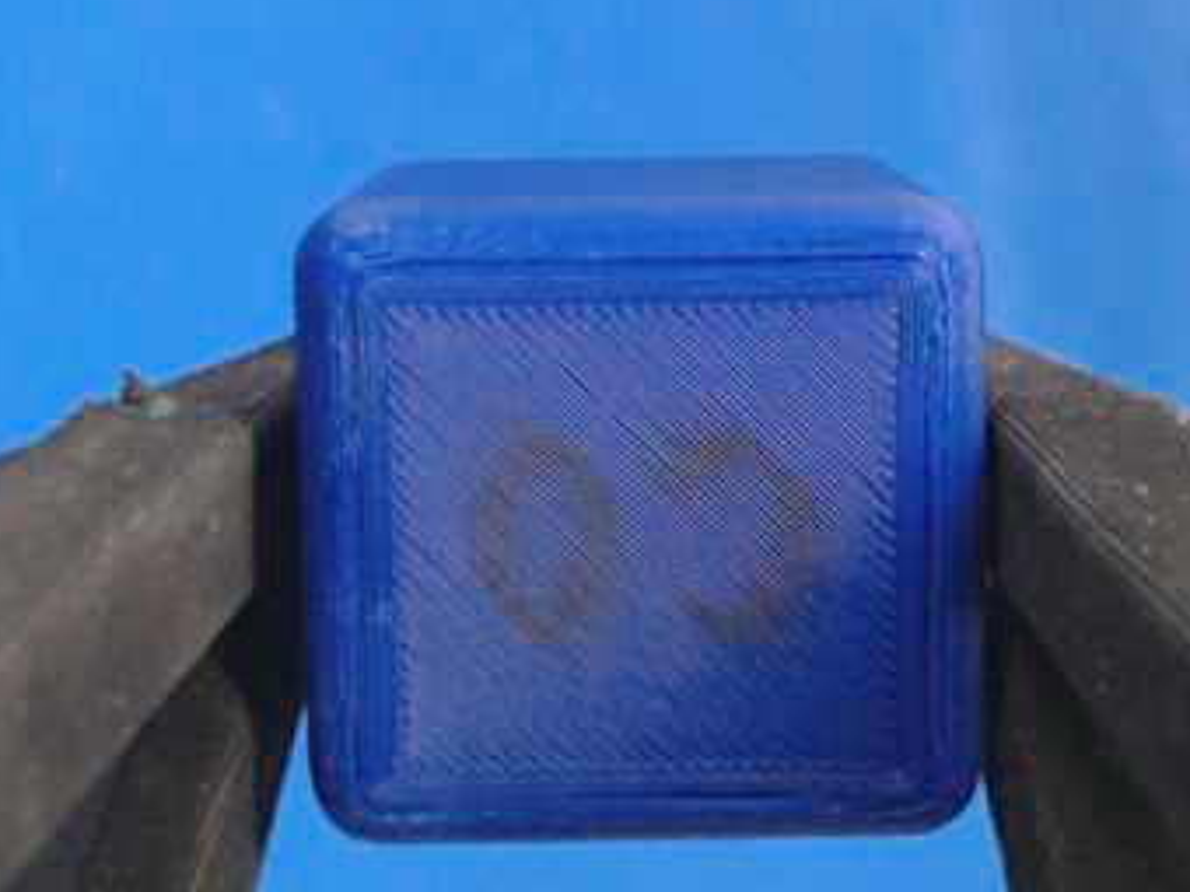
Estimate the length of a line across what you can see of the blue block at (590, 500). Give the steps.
True size: about 3.9 cm
Endpoints: (304, 503), (979, 496)
Size in pixels = sqrt((979 - 304)^2 + (503 - 496)^2) = 675 px
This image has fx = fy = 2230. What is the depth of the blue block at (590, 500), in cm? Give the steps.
Depth = focal length * true size / size in pixels = 2230 * 3.9 / 675 = 12.9 cm
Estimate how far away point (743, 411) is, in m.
0.128
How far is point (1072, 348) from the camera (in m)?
0.365
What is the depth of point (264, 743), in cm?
13.8
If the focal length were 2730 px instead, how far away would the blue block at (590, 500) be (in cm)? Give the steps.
Depth = focal length * true size / size in pixels = 2730 * 3.9 / 675 = 15.8 cm
